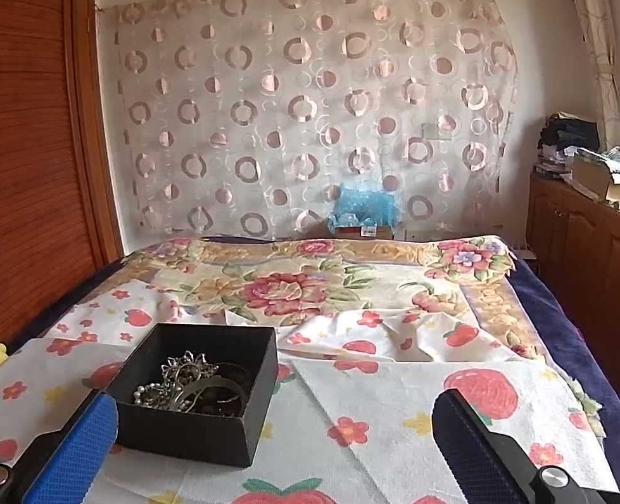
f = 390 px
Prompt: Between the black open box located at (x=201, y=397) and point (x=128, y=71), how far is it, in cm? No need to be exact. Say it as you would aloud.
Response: two hundred twenty-seven centimetres

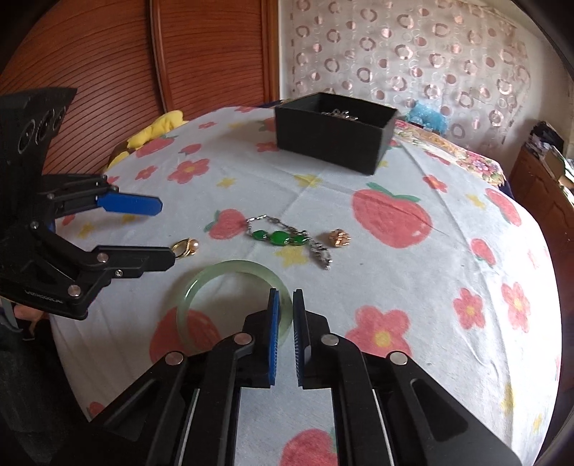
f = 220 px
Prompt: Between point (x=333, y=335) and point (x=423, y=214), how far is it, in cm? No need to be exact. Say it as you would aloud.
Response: sixteen centimetres

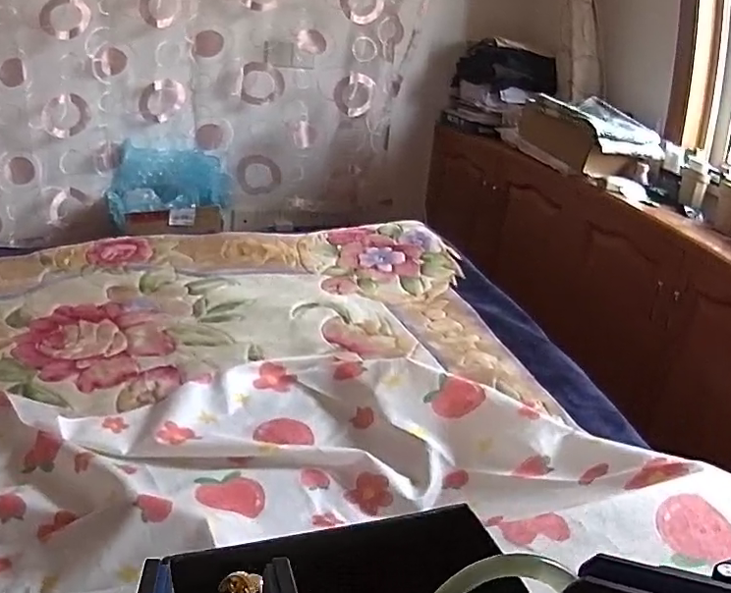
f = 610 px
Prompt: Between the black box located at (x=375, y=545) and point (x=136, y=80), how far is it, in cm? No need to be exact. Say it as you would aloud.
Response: one hundred eighty-five centimetres

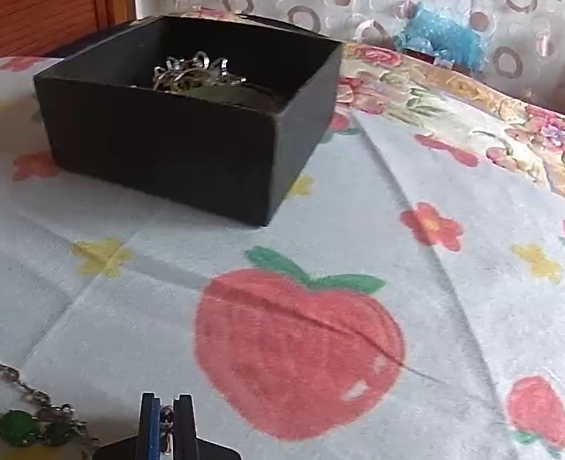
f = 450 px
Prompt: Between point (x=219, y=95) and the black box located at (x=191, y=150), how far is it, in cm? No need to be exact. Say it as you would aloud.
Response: seven centimetres

